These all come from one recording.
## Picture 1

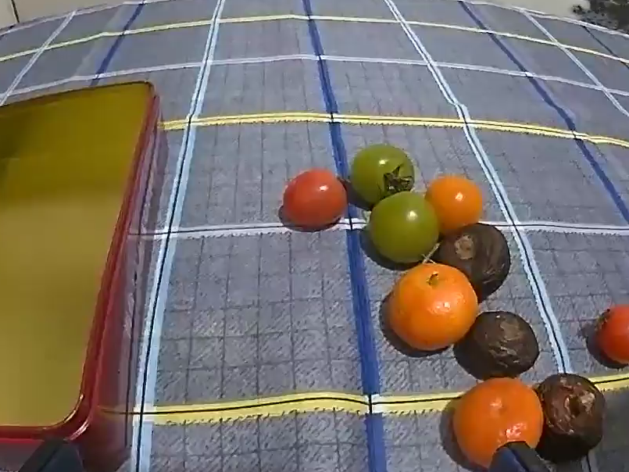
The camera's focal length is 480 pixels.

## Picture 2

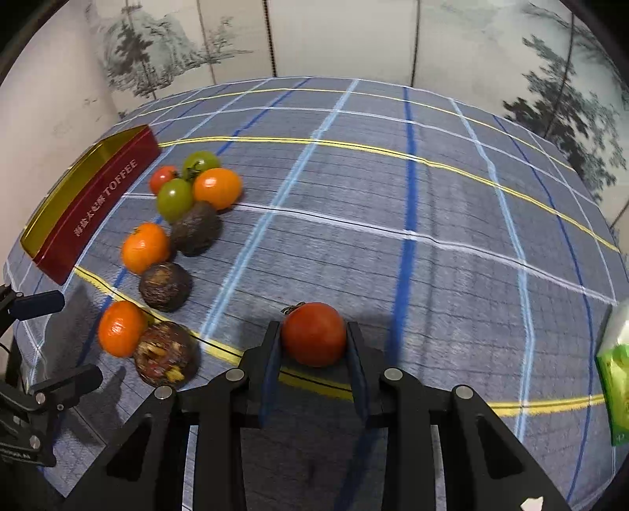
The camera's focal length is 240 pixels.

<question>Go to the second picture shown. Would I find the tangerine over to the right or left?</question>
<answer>left</answer>
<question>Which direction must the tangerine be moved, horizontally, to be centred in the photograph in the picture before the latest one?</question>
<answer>left</answer>
